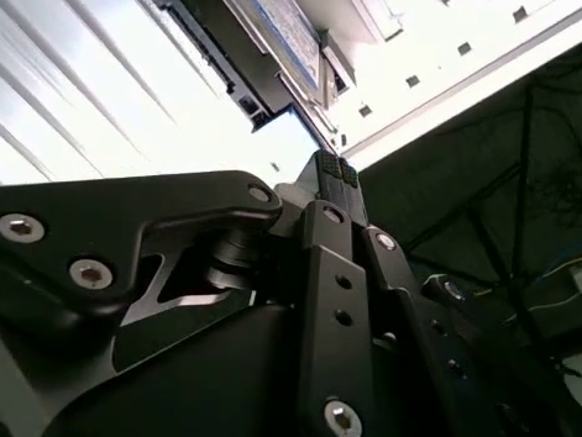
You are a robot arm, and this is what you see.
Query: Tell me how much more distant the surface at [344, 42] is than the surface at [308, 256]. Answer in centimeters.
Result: About 22.7 centimeters.
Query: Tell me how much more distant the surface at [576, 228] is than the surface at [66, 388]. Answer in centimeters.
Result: About 130.8 centimeters.
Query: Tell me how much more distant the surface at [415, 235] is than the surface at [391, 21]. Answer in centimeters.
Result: About 108.7 centimeters.
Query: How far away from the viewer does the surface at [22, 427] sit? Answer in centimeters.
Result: About 6.7 centimeters.
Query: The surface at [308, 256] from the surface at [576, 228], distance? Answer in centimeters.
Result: About 151.3 centimeters.
